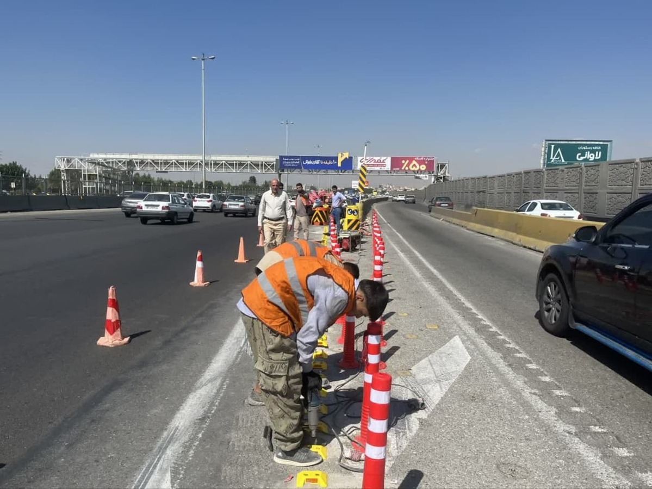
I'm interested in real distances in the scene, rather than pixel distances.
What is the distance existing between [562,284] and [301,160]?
60857mm

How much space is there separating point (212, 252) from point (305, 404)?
1112cm

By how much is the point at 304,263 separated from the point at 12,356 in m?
3.83

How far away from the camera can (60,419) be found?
3769 millimetres

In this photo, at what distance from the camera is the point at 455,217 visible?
29.4m

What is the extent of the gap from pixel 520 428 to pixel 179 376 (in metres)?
3.06

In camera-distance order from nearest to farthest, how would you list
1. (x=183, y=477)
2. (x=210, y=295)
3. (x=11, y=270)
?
(x=183, y=477) → (x=210, y=295) → (x=11, y=270)

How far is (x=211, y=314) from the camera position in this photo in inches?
281

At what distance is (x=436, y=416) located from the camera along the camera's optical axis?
12.9 ft

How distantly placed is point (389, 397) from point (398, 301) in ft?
18.5

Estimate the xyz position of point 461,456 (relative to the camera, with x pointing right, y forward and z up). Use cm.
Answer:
(92, 332, -144)

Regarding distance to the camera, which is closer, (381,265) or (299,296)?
(299,296)

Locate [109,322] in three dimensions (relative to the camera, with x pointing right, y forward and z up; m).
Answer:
(-2.45, 5.53, -0.88)

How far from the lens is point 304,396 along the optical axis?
11.4 ft

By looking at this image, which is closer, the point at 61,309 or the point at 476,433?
the point at 476,433

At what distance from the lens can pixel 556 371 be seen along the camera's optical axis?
493 cm

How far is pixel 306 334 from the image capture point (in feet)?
10.2

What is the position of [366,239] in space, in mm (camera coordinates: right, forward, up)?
(1660, 19843, 198)

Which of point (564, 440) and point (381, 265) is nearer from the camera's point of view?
point (564, 440)

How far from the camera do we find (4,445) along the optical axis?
3.37 metres

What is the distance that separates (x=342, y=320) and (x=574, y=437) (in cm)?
359

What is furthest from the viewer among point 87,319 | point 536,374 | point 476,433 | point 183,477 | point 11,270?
point 11,270

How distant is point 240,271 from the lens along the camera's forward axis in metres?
11.0
